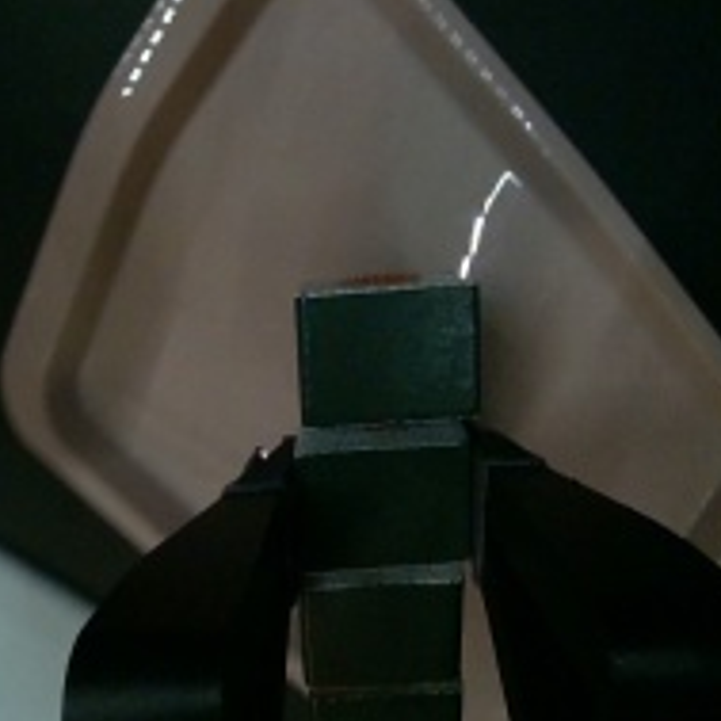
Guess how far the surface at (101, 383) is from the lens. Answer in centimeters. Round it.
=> 20 cm
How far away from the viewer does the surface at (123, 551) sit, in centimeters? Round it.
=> 22 cm
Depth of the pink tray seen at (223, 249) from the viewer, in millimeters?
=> 191 mm
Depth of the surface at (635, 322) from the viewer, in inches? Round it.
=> 8 in
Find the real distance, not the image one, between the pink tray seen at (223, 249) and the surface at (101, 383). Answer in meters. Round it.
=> 0.06 m
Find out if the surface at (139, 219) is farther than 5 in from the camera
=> Yes
